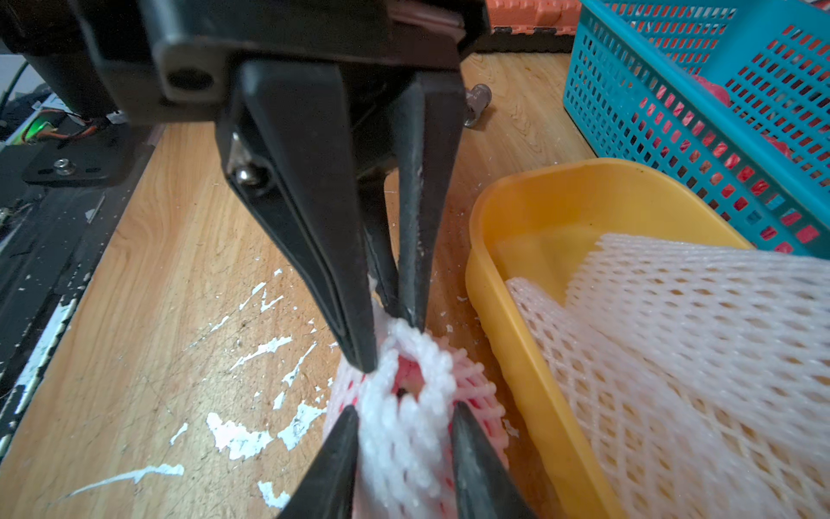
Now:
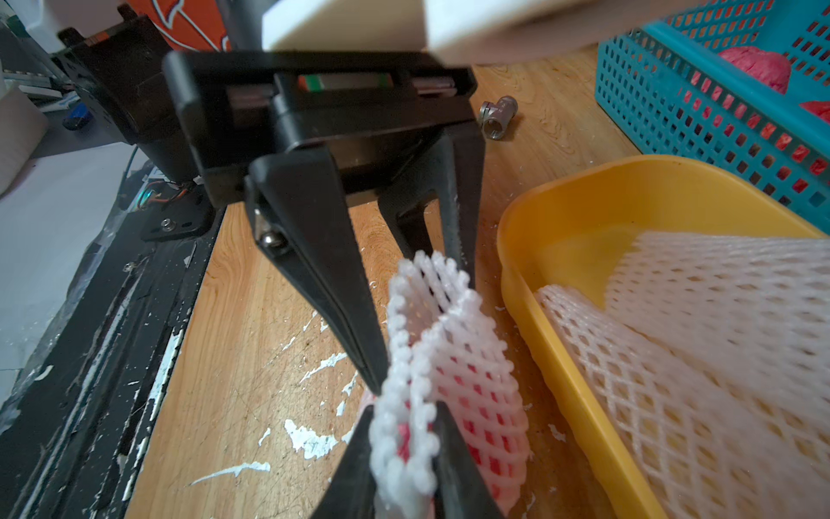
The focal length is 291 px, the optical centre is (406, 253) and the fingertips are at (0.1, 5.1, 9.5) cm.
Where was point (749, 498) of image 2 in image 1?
[696, 495]
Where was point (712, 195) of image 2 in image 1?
[666, 205]
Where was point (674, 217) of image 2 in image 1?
[632, 222]
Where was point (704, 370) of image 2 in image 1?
[653, 369]
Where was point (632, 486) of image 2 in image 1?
[594, 484]
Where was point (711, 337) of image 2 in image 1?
[666, 338]
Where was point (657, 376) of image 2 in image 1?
[617, 374]
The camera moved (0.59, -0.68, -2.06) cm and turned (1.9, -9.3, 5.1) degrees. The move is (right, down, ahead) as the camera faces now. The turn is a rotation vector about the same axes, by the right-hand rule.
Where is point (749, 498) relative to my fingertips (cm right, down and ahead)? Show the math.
Same point in image 1: (696, 495)
Lens distortion: small
Without the rotation = (696, 495) rotated by (-1.9, 9.3, -5.1) degrees = (851, 533)
Disparity in x = 851 - 749 = 102 px
Pixels from centre = 851 - 406 = 445 px
Depth = (focal length · move right - pixels from centre · move ahead) / disparity = (291 · 0.59 - 445 · (-2.06)) / 102 = (171.69 - (-916.7)) / 102 = 1088.39 / 102 = 10.7 cm
Right of the camera ≈ 12.6 cm
Down from the camera ≈ 8.4 cm
From the fingertips = (right, down, depth) - fingertips = (12.6, 8.4, 10.7) - (0.1, 5.1, 9.5) = (12.5, 3.3, 1.2) cm
Is that point where the fingertips would close? no
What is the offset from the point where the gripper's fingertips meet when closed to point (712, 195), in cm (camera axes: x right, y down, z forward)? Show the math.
Same point in image 1: (666, 205)
Lens distortion: small
Without the rotation = (666, 205) rotated by (-1.9, 9.3, -5.1) degrees = (758, 178)
Disparity in x = 758 - 712 = 46 px
Pixels from centre = 758 - 406 = 352 px
Depth = (focal length · move right - pixels from centre · move ahead) / disparity = (291 · 0.59 - 352 · (-2.06)) / 46 = (171.69 - (-725.12)) / 46 = 896.81 / 46 = 19.5 cm
Right of the camera ≈ 20.6 cm
Down from the camera ≈ -3.6 cm
From the fingertips = (right, down, depth) - fingertips = (20.6, -3.6, 19.5) - (0.1, 5.1, 9.5) = (20.5, -8.7, 10.0) cm
Is that point where the fingertips would close? no
